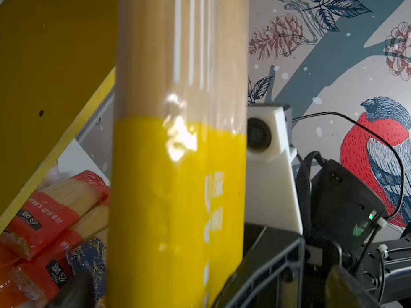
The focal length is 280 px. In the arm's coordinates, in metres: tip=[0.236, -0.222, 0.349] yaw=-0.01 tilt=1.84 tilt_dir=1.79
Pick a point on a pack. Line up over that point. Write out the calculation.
Pack: pixel (182, 177)
Where the gripper would land: (206, 280)
Offset right in the image ~ -0.028 m
Offset up in the image ~ -0.009 m, ignoring height (the point only appears above the landing spot because of the viewpoint)
Image right, in the arm's axes = (cos(yaw), sin(yaw)) = (cos(-0.01), sin(-0.01)) = (1.000, -0.010)
Image up, in the arm's axes = (-sin(yaw), cos(yaw)) = (0.010, 1.000)
Move = offset right * image right + offset up * image up = -0.028 * (1.000, -0.010) + (-0.009) * (0.010, 1.000) = (-0.028, -0.009) m
Goal = tip + move = (0.236, -0.222) + (-0.028, -0.009) = (0.208, -0.231) m
Length of the move = sqrt((-0.028)**2 + (-0.009)**2) = 0.029 m
Lined up already (within 0.02 m)? 0.029 >= 0.02, so no
